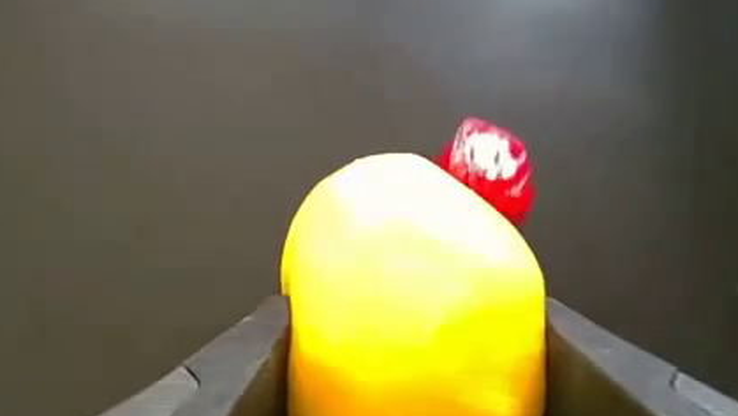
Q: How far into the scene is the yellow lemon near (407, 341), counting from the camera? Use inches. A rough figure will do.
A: Approx. 3 in
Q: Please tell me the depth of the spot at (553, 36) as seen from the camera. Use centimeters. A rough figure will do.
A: Approx. 20 cm
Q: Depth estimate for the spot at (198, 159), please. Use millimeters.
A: Approx. 159 mm
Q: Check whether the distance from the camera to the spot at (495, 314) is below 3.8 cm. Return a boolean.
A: False
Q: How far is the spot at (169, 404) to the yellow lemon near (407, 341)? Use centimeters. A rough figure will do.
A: Approx. 3 cm
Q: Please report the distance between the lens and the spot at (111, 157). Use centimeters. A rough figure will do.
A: Approx. 15 cm
